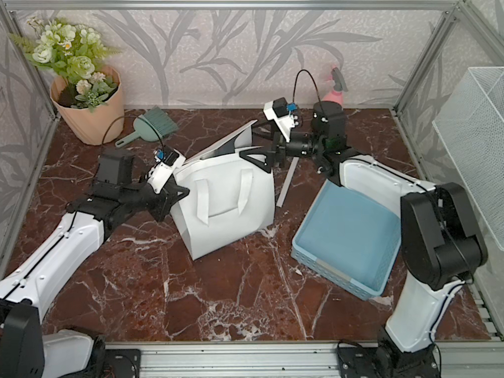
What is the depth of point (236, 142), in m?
0.834
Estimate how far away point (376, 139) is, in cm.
115.9
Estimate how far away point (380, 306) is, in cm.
83.2
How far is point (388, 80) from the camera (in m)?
1.200
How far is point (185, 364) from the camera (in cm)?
76.6
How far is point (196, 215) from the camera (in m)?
0.804
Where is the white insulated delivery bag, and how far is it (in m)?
(229, 198), 0.847 m
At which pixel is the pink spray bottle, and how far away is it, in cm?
(336, 96), 108.8 cm
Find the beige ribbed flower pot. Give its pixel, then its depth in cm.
(95, 125), 105.3 cm
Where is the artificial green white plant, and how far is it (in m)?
(86, 86), 1.012 m
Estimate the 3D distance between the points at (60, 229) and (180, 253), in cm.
42.1
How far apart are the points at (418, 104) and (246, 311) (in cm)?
86.0
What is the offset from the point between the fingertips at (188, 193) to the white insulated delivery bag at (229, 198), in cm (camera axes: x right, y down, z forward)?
9.2, 1.5, 2.5
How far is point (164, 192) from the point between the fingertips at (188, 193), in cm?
9.7
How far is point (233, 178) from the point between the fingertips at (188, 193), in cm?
10.6
